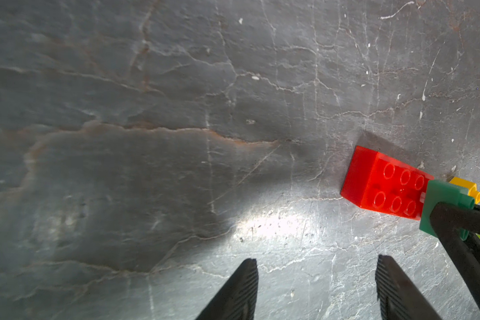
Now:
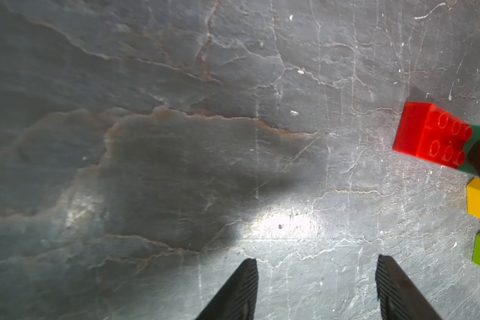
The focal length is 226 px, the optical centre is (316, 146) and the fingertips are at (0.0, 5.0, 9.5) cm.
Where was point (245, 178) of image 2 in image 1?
[197, 192]
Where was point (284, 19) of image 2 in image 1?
[233, 23]
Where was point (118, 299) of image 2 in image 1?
out of view
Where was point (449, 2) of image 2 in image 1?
[418, 0]
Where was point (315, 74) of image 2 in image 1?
[271, 80]
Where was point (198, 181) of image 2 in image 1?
[143, 199]
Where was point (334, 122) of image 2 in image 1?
[297, 129]
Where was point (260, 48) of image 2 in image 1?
[207, 55]
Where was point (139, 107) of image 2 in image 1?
[66, 123]
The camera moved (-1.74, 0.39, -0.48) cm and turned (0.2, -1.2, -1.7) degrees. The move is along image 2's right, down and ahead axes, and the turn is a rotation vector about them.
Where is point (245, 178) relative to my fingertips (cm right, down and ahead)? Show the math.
Same point in image 1: (197, 192)
Lens distortion: small
Corrected for the turn = (197, 192) rotated by (-0.2, 1.2, 1.7) degrees = (202, 189)
Disparity in x = 202 - 245 = -43 px
Pixels from centre = 202 - 316 = -114 px
Depth = (focal length · move right - pixels from centre · move ahead) / disparity = (226 · (-1.74) - (-114) · (-0.48)) / (-43) = (-393.24 - 54.72) / (-43) = -447.96 / (-43) = 10.4 cm
Right of the camera = (x - centre x) · depth / focal length = (245 - 316) · 10.4 / 226 = -3.3 cm
Down from the camera = (y - centre y) · depth / focal length = (178 - 146) · 10.4 / 226 = 1.5 cm
Offset = (right, down, depth) - fingertips = (-3.3, 1.5, 10.4) - (0.0, 5.0, 9.5) = (-3.3, -3.5, 0.9) cm
Between the fingers? no
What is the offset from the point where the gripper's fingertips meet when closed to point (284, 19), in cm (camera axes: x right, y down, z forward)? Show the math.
Same point in image 1: (233, 23)
Lens distortion: small
Corrected for the turn = (233, 23) rotated by (-0.2, 1.2, 1.7) degrees = (242, 23)
Disparity in x = 242 - 284 = -42 px
Pixels from centre = 242 - 316 = -74 px
Depth = (focal length · move right - pixels from centre · move ahead) / disparity = (226 · (-1.74) - (-74) · (-0.48)) / (-42) = (-393.24 - 35.52) / (-42) = -428.76 / (-42) = 10.2 cm
Right of the camera ≈ -1.5 cm
Down from the camera ≈ -5.4 cm
Offset = (right, down, depth) - fingertips = (-1.5, -5.4, 10.2) - (0.0, 5.0, 9.5) = (-1.5, -10.4, 0.7) cm
Between the fingers? no
